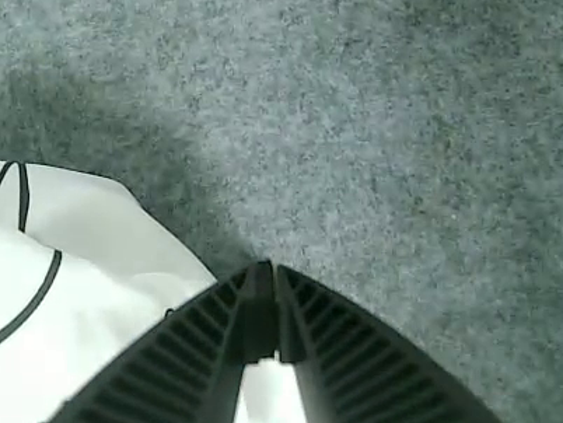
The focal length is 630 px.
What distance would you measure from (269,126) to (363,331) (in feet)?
0.570

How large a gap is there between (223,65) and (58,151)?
82 mm

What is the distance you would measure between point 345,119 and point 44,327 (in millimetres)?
141

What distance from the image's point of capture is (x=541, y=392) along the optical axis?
26.6cm

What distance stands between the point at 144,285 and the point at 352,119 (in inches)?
4.32

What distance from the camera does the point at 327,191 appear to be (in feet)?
0.885

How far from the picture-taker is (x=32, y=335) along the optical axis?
0.196 meters

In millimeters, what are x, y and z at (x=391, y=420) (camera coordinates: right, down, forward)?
(15, 29, 88)

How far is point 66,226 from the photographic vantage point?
23.6cm

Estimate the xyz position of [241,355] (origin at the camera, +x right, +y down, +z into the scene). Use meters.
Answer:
(-0.007, 0.026, 0.118)

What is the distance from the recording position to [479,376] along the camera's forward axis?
26.9cm

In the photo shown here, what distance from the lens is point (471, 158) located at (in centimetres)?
26.2

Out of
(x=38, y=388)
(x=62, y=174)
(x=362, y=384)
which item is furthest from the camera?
(x=62, y=174)

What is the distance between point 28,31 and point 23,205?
8.9 cm

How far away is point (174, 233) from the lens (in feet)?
0.914

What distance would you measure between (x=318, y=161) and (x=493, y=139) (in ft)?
0.244

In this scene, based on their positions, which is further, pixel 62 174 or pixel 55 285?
pixel 62 174

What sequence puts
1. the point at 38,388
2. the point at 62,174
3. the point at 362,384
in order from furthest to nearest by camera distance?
the point at 62,174, the point at 38,388, the point at 362,384

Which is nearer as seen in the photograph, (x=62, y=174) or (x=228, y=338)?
(x=228, y=338)

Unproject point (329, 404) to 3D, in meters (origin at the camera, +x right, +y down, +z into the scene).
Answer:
(0.007, 0.028, 0.093)

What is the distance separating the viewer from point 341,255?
271mm

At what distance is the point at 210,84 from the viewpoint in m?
0.273

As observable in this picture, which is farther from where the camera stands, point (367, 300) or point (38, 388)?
point (367, 300)
